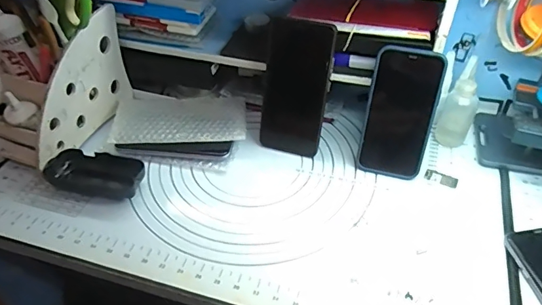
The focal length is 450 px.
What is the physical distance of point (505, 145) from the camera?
56.5cm

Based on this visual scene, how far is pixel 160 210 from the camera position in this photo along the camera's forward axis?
508mm

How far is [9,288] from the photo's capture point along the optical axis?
584 millimetres

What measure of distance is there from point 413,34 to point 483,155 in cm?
18.7

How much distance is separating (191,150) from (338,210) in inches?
7.74

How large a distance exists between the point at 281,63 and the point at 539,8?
28.6 centimetres

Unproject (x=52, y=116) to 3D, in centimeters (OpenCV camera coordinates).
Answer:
(-24.8, -4.1, 50.8)

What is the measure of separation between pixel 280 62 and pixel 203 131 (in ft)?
0.427

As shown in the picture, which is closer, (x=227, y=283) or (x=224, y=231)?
(x=227, y=283)

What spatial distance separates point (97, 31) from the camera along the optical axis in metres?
0.542

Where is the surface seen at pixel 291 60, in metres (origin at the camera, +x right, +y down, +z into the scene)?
(0.024, -0.108, 0.523)

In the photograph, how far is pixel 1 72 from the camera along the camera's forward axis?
0.516m

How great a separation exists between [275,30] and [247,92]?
13.9 cm

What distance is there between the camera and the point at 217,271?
444mm

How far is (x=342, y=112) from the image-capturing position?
2.030 feet

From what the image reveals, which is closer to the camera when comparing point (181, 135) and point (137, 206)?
point (137, 206)

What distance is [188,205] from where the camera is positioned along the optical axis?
1.708ft

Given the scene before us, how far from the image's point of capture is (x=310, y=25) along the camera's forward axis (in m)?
0.507

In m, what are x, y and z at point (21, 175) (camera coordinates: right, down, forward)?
(-0.299, 0.028, 0.535)

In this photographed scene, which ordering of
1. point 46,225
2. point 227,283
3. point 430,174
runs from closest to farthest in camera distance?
1. point 227,283
2. point 46,225
3. point 430,174

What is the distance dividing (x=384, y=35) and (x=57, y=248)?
0.420 m

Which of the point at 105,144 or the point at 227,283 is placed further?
the point at 105,144

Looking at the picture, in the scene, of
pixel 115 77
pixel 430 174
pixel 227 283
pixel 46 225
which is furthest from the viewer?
pixel 115 77
